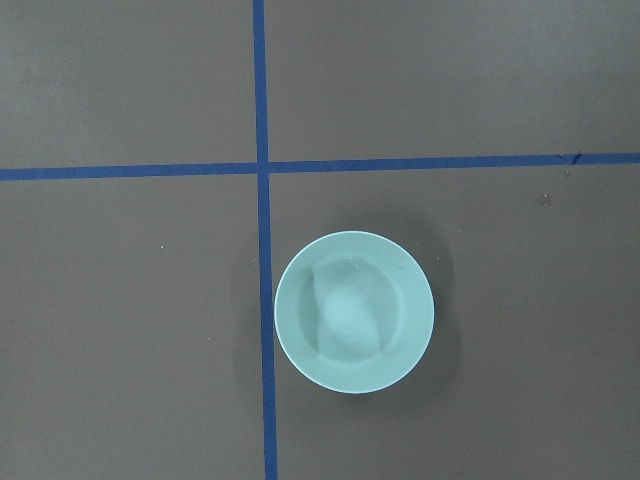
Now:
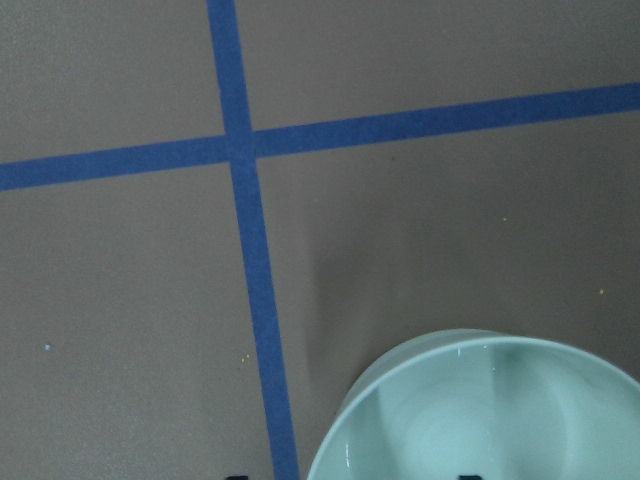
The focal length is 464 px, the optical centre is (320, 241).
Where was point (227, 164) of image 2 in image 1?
[256, 174]
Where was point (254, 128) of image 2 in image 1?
[269, 160]
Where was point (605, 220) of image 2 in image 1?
[417, 212]
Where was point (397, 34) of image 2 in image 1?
[332, 130]
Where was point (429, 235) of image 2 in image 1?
[341, 212]
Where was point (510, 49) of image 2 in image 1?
[378, 140]
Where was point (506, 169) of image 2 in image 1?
[375, 187]
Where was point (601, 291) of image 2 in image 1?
[416, 243]
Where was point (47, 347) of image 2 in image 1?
[161, 247]
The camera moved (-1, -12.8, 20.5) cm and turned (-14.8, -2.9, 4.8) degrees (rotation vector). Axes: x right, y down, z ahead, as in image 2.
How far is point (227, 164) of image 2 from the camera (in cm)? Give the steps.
In image 1: (256, 174)
Lens distortion: small
Corrected for the turn = (256, 174) rotated by (14.8, 2.9, -4.8) degrees = (265, 50)
Parallax in y = 50 − 164 = -114 px
Pixels from centre = 50 − 241 = -191 px
Depth = (focal length × move down − pixels from centre × move ahead) ÷ parallax = (464 × (-12.8) − (-191) × 20.5) ÷ (-114) = (-5939.2 − (-3915.5)) ÷ (-114) = -2023.7 ÷ (-114) = 17.8 cm
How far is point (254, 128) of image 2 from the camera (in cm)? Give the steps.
In image 1: (269, 160)
Lens distortion: small
Corrected for the turn = (269, 160) rotated by (14.8, 2.9, -4.8) degrees = (277, 33)
Parallax in y = 33 − 128 = -95 px
Pixels from centre = 33 − 241 = -208 px
Depth = (focal length × move down − pixels from centre × move ahead) ÷ parallax = (464 × (-12.8) − (-208) × 20.5) ÷ (-95) = (-5939.2 − (-4264)) ÷ (-95) = -1675.2 ÷ (-95) = 17.6 cm
